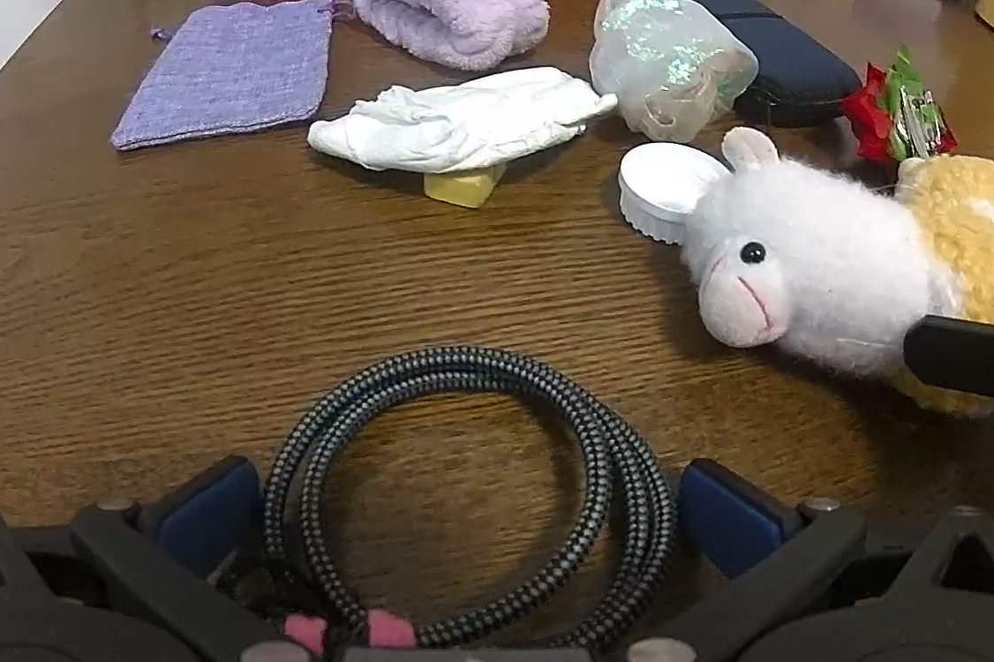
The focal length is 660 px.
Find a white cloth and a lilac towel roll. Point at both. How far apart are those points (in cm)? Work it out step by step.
White cloth: pixel (500, 116), depth ≈ 22.1 cm
Lilac towel roll: pixel (466, 13), depth ≈ 26.3 cm
Offset in the image plane ≈ 6.1 cm
Depth offset = 26.3 - 22.1 = 4.2 cm
Distance = √(offset in the image plane² + depth offset²) = √(6.1² + 4.2²) = 7.4 cm
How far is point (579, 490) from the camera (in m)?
0.153
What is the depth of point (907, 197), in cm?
17.4
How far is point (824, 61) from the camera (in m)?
0.267
